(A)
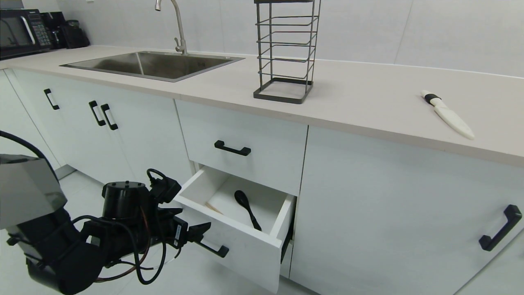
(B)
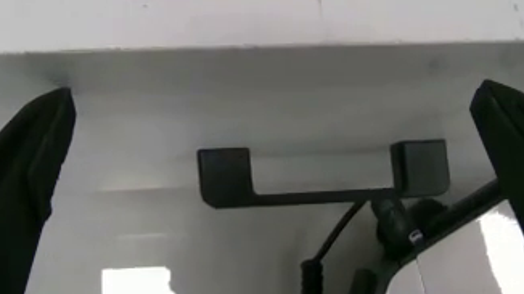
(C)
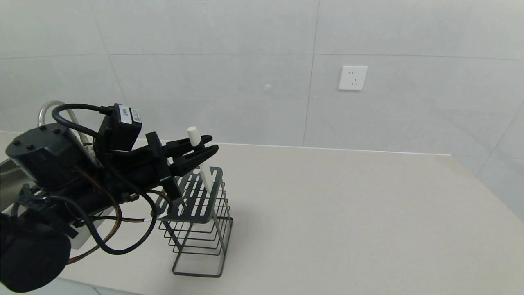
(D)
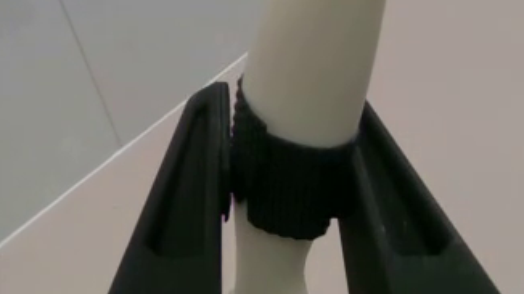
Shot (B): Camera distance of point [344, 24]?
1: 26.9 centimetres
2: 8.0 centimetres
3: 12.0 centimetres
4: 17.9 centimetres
3
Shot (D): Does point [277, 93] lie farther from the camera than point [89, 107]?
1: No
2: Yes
1
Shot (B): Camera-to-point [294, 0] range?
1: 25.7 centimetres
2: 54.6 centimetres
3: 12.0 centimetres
3
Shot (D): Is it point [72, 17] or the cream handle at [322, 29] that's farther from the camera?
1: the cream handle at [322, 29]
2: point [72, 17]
2
